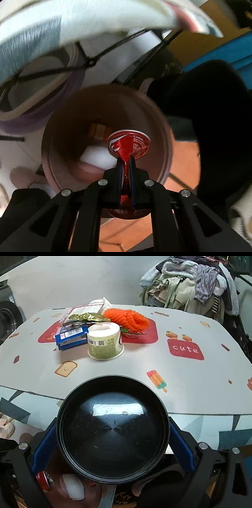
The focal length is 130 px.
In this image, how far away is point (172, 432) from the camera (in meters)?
0.097

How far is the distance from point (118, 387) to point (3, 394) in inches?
11.59

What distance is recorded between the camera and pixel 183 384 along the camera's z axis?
23.2cm

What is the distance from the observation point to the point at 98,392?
125 mm

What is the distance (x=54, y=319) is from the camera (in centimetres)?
45.9

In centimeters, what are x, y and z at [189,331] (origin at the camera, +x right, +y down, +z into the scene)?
(21.3, -16.5, 37.5)

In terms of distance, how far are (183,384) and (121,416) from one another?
0.161 metres

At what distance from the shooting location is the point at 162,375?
0.247m

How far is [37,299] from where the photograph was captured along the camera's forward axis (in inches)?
34.66

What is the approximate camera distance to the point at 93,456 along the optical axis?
3.77 inches

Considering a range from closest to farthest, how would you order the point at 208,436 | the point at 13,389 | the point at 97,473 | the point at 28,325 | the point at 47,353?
the point at 97,473 < the point at 208,436 < the point at 13,389 < the point at 47,353 < the point at 28,325

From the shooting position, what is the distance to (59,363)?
270 millimetres

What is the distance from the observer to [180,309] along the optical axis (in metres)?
0.666

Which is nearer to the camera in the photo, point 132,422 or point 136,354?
point 132,422

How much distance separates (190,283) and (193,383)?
75.7 centimetres

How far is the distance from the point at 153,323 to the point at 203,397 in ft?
0.949

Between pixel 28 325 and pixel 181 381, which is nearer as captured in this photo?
pixel 181 381

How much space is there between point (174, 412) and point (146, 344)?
184 mm

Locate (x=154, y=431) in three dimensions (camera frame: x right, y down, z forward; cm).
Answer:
(2.6, 4.4, 10.9)

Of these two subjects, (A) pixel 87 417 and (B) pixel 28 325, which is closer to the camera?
(A) pixel 87 417

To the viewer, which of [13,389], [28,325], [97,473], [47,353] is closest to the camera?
[97,473]

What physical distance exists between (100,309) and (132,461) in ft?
1.385

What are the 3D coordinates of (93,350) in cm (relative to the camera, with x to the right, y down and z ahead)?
(-6.8, -6.7, 26.7)
